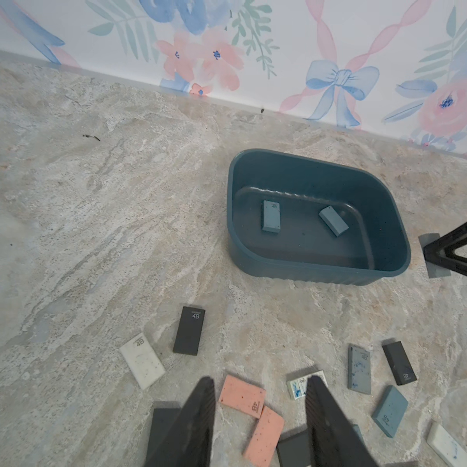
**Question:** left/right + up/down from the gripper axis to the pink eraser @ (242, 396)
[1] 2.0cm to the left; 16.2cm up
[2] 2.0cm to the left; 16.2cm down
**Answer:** [2]

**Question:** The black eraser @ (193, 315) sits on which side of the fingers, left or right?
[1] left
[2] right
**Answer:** [1]

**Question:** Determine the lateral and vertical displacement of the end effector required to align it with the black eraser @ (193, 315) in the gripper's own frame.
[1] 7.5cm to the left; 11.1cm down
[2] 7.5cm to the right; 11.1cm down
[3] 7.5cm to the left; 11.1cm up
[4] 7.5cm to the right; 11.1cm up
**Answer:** [1]

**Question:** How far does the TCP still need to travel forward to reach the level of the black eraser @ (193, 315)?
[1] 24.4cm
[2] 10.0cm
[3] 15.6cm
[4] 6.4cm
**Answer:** [3]

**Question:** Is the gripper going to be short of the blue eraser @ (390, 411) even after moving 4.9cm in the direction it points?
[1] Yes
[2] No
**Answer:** [1]

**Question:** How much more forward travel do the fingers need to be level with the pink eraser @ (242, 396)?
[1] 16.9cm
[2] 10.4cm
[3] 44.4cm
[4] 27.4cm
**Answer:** [2]

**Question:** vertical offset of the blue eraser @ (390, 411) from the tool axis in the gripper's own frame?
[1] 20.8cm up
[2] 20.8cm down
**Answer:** [2]

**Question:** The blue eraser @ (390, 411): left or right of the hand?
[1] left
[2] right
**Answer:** [2]

